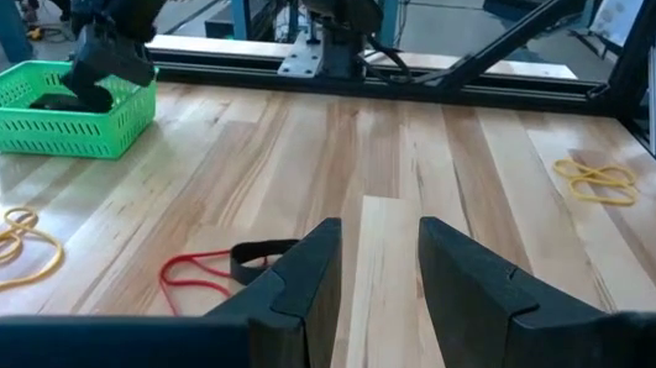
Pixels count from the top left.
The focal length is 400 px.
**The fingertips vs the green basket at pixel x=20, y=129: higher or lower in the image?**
lower

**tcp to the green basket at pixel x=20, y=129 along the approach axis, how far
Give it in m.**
0.260 m

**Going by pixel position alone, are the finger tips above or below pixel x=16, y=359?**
above

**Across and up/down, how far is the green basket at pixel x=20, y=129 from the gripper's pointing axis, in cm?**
left 31.6 cm / down 3.6 cm

